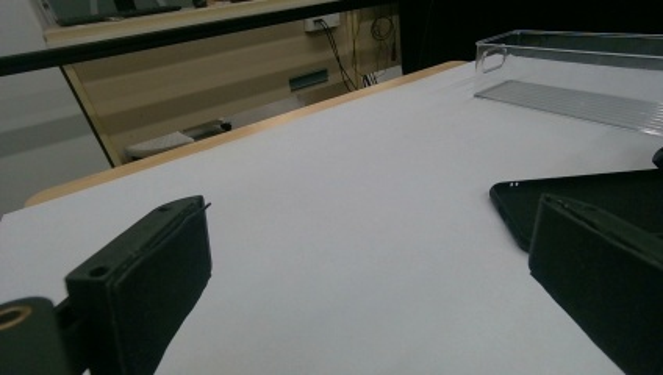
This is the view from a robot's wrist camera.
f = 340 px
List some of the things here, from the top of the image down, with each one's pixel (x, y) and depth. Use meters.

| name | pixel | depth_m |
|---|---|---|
| white power outlet | [332, 21] | 1.539 |
| clear plastic bin | [610, 78] | 0.346 |
| black tray | [634, 196] | 0.257 |

